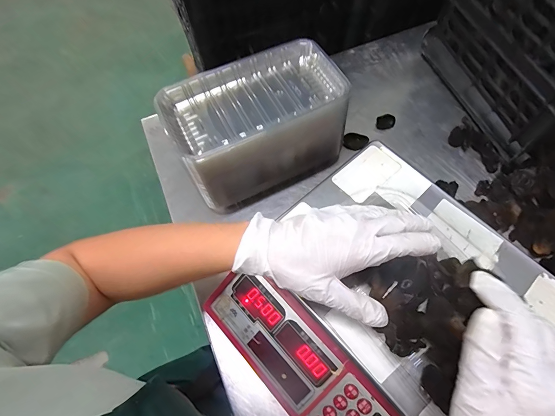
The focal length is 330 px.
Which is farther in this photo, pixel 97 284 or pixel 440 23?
pixel 440 23

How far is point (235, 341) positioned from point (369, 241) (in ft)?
0.698

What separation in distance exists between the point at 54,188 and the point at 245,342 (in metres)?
1.662

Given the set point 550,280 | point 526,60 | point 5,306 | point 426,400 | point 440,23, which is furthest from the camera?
point 440,23

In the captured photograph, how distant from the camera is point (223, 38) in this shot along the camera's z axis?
0.623 m

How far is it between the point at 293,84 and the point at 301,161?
0.362ft

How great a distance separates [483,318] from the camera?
217mm

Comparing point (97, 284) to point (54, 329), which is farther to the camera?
point (97, 284)

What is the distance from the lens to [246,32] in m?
0.630

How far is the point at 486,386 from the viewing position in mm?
204

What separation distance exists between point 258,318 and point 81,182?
5.118ft

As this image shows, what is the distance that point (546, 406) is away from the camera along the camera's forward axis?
0.190 m

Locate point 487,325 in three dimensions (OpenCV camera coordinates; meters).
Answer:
(0.144, 0.080, 0.215)

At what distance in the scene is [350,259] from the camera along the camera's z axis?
289mm

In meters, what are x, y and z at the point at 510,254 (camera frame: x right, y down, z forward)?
(0.260, 0.052, 0.349)

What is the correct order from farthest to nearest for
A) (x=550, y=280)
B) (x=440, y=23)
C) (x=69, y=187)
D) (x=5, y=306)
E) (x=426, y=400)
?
1. (x=69, y=187)
2. (x=440, y=23)
3. (x=550, y=280)
4. (x=426, y=400)
5. (x=5, y=306)

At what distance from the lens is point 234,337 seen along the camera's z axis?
396 mm

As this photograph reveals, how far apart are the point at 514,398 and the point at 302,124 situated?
346 mm

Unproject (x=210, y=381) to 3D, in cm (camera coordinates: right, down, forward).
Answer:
(-9.4, 24.7, 47.2)

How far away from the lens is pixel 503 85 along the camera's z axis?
19.30 inches

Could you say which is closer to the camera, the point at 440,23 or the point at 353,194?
the point at 353,194

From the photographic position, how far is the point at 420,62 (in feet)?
2.065

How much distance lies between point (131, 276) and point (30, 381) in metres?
0.124
